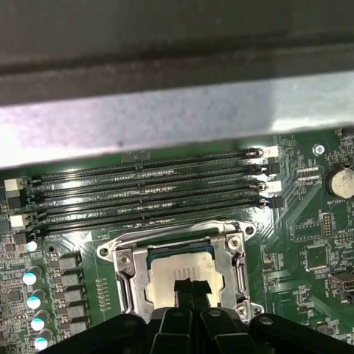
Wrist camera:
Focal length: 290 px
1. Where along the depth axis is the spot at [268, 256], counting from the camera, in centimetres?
19.7 cm
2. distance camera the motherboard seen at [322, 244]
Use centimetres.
20.0 cm
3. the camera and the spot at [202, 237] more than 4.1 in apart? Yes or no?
yes
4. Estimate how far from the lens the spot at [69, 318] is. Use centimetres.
18.1 cm
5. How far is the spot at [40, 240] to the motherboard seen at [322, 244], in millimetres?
187 mm
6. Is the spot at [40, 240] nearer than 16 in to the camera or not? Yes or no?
yes
